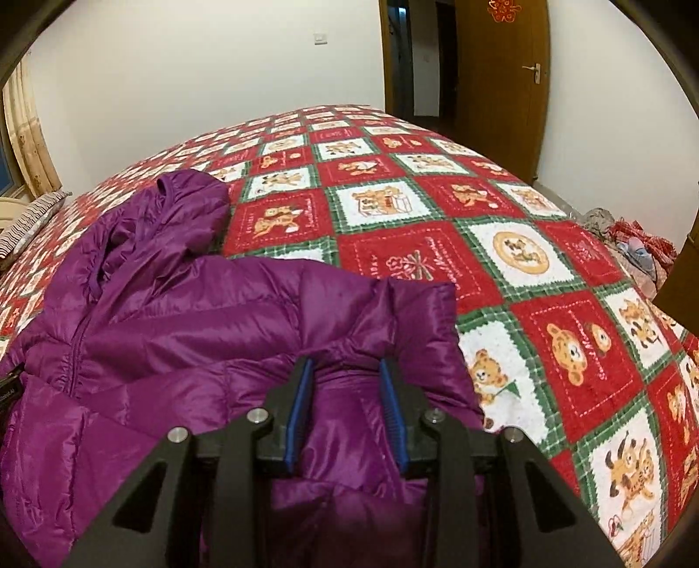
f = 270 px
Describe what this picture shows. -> A gripper with blue-lined fingers is over a shiny purple padded jacket lying on a bed with a red, white and green teddy bear patterned cover, with a brown door standing open in the background.
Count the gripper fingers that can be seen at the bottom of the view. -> Two
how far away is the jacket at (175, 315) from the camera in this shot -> 126 mm.
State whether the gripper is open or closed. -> Open
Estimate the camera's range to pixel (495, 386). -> About 110 mm.
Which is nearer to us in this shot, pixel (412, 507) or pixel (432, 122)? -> Pixel (412, 507) is closer to the camera.
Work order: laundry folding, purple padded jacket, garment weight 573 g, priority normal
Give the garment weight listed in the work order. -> 573 g
